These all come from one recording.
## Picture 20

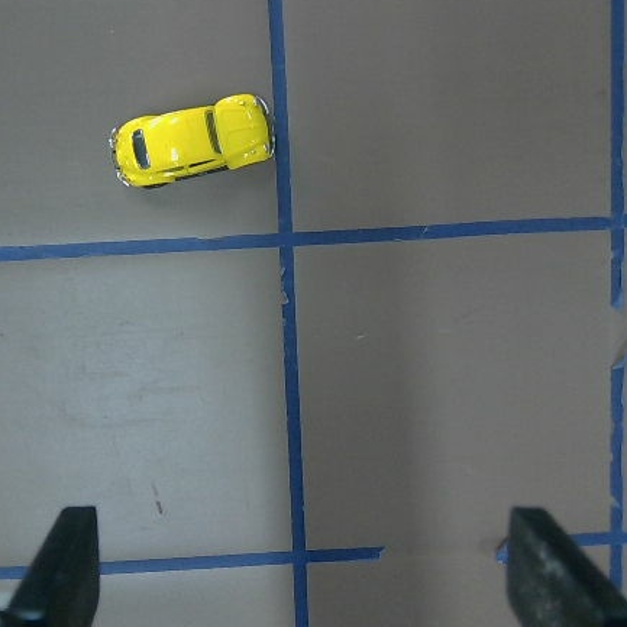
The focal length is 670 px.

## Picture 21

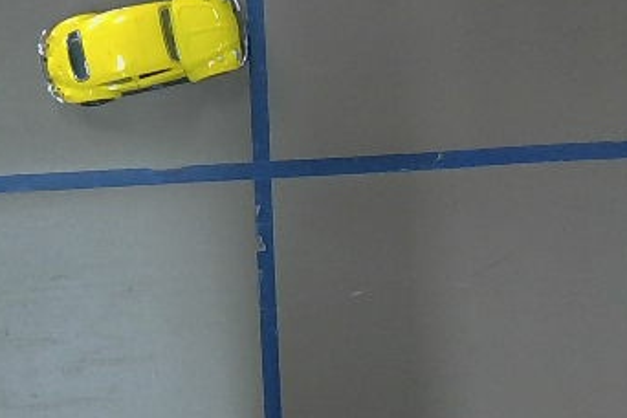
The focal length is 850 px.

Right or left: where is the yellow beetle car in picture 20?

Left

